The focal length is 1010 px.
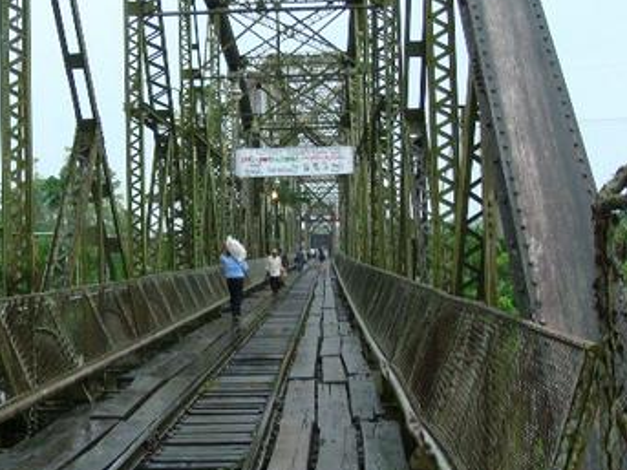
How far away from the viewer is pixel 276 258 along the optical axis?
32017 millimetres

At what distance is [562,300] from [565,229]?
0.53 meters

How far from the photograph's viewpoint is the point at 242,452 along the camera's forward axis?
27.1 ft

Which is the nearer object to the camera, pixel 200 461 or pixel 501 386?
pixel 501 386

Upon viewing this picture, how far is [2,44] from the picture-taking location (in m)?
10.6

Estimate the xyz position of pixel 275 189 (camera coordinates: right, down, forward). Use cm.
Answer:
(-231, -274, 6080)

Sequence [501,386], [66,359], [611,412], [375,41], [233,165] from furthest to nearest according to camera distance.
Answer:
1. [233,165]
2. [375,41]
3. [66,359]
4. [501,386]
5. [611,412]

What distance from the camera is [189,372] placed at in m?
13.0

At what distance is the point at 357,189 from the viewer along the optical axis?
36856 mm

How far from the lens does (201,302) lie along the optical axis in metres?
21.6

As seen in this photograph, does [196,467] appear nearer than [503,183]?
No

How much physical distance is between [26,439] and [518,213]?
4958 millimetres

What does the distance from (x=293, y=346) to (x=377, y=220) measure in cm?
708

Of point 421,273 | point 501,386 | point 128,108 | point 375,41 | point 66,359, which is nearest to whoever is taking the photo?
point 501,386

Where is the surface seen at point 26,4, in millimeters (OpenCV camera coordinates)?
(-3121, -2511, 10761)

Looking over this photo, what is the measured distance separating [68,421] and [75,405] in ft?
3.06

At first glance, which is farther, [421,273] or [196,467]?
[421,273]

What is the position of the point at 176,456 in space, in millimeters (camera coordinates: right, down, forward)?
(-1108, 1786, 8177)

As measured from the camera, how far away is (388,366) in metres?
9.85

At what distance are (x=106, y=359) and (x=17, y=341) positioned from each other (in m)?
2.85

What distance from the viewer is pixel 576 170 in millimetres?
6242

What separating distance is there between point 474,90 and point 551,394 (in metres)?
3.82

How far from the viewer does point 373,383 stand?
1180cm
